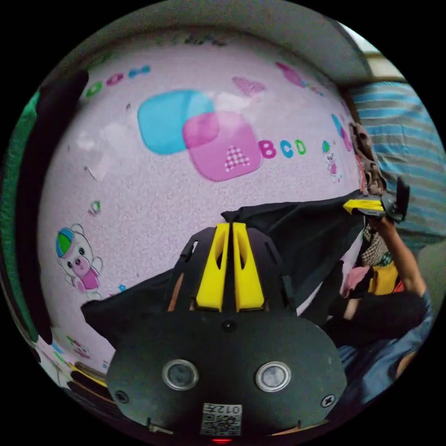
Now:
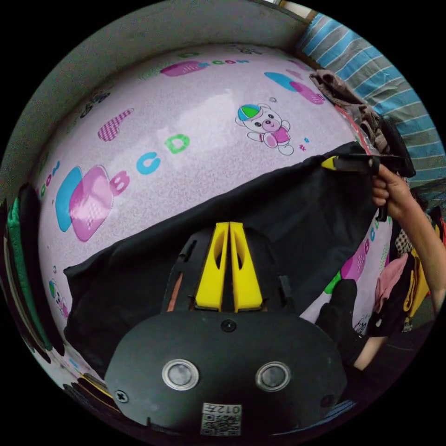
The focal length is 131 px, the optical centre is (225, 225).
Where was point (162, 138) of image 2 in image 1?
[293, 137]
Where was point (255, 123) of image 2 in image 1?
[327, 157]
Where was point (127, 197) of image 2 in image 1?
[273, 165]
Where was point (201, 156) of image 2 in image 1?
[309, 165]
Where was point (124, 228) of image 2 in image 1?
[268, 188]
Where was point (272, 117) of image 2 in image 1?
[332, 156]
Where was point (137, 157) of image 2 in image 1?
[279, 139]
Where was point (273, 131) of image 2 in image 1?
[332, 166]
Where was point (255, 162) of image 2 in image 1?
[325, 181]
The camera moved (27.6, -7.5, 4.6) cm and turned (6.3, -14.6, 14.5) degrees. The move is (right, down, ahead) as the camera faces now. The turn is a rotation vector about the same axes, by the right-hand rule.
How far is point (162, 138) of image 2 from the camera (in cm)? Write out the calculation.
In image 1: (293, 137)
Lens distortion: too large to triangulate
Depth ≈ 18.2 cm
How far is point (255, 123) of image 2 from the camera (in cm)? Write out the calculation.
In image 1: (327, 157)
Lens distortion: too large to triangulate
Depth ≈ 20.2 cm
